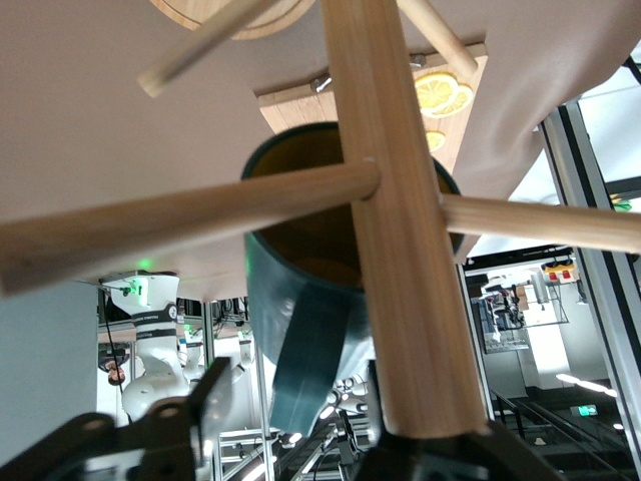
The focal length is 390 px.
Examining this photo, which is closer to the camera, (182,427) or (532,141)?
(182,427)

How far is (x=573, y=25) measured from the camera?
1.221 feet

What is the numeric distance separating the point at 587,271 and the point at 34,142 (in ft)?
2.207

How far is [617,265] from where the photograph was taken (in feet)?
1.482

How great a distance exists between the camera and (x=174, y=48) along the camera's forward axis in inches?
5.54

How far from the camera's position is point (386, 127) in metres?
0.100

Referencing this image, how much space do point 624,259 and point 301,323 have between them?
1.595ft

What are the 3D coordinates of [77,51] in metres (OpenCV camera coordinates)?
(-0.209, -0.164, 0.327)

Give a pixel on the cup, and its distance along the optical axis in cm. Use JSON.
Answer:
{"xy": [311, 252], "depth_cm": 16.6}

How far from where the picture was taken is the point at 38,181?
20.84 inches

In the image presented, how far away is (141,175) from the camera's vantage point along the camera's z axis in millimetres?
554

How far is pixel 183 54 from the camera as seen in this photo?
0.140m

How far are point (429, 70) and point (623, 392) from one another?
0.407 meters

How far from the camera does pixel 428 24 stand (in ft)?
0.528

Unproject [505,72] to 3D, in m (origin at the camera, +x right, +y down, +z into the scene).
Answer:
(0.201, -0.190, 0.426)

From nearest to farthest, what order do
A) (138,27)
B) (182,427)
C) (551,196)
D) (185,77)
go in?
(182,427)
(138,27)
(185,77)
(551,196)

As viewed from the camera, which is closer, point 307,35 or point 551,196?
point 307,35

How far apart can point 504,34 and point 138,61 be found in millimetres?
345
